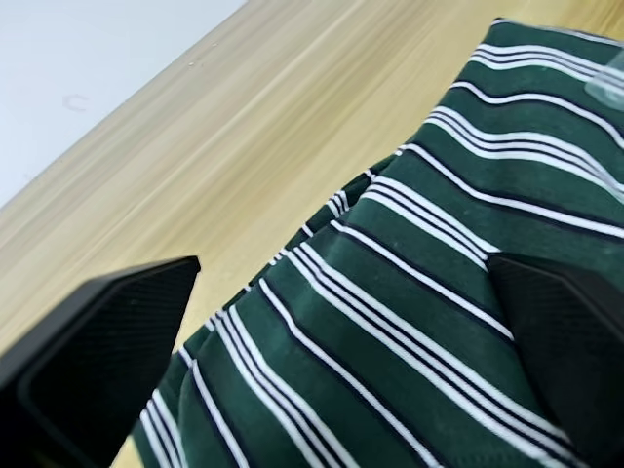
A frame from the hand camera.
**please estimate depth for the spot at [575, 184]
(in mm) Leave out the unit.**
103

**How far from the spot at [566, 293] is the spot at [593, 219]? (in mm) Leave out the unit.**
53

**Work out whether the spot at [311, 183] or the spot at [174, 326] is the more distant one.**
spot at [311, 183]

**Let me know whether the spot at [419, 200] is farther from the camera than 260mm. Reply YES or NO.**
NO

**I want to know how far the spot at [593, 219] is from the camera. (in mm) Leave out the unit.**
96

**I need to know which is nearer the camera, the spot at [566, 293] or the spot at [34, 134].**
spot at [566, 293]

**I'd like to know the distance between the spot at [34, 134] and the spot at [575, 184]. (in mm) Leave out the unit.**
567

